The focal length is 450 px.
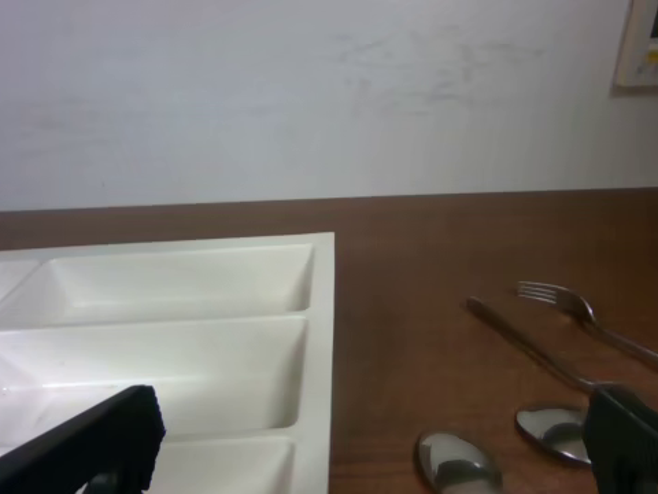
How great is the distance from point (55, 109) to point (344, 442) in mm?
565

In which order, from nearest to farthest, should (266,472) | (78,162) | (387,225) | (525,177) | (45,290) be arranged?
(266,472) < (45,290) < (387,225) < (525,177) < (78,162)

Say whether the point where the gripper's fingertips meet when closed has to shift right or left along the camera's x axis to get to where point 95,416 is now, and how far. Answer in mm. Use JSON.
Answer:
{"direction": "left", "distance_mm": 48}

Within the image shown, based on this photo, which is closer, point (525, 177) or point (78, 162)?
point (525, 177)

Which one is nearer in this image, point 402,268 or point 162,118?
point 402,268

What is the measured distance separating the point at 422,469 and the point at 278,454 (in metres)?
0.092

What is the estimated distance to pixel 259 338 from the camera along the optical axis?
328 millimetres

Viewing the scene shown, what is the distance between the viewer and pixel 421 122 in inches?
22.25

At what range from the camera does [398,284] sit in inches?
16.95

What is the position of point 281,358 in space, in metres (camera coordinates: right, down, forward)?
(-0.034, 0.082, 0.332)

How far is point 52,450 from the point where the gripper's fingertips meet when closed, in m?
0.055

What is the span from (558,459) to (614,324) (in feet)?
0.502

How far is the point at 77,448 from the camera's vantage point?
0.074 m

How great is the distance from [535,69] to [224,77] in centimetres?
38.3

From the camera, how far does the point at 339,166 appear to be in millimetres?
604

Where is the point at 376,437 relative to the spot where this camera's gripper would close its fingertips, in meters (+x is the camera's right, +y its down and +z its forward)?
(0.023, 0.088, 0.191)

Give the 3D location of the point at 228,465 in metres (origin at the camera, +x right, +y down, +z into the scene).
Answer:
(-0.052, 0.115, 0.239)

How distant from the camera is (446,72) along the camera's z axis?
1.743 feet

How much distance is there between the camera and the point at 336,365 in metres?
0.343

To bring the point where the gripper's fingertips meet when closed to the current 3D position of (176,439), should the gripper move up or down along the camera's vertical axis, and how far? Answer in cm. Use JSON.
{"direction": "down", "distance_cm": 6.8}

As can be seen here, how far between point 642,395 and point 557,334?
2.96 inches

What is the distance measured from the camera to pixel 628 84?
51.2 centimetres

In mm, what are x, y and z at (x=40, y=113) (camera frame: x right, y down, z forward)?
(-370, -173, 603)

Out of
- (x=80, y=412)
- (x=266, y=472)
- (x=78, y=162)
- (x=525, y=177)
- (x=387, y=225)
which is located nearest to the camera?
(x=266, y=472)

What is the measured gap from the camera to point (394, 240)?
1.656 ft

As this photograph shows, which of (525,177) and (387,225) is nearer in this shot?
(387,225)

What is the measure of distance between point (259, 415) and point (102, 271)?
21.7 centimetres
